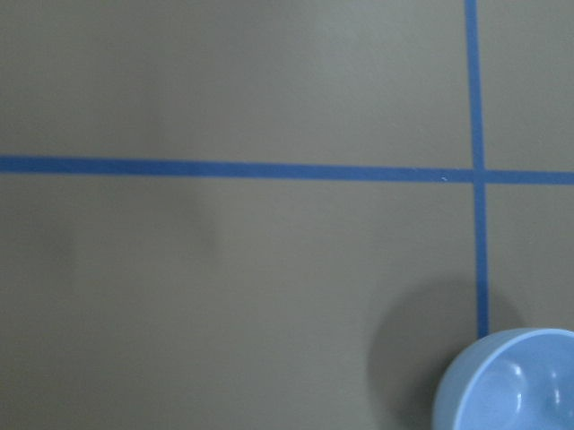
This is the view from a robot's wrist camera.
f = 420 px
pixel x=404, y=202 depth value ... 29 centimetres
pixel x=459, y=134 depth (from camera) ... 30 centimetres
Euclidean distance pixel x=496, y=413 to pixel x=459, y=134 ... 20 centimetres
camera range to pixel x=496, y=215 ... 31 centimetres
pixel x=340, y=354 distance from lens ... 28 centimetres
real distance pixel x=404, y=202 to pixel x=494, y=205 ... 7 centimetres
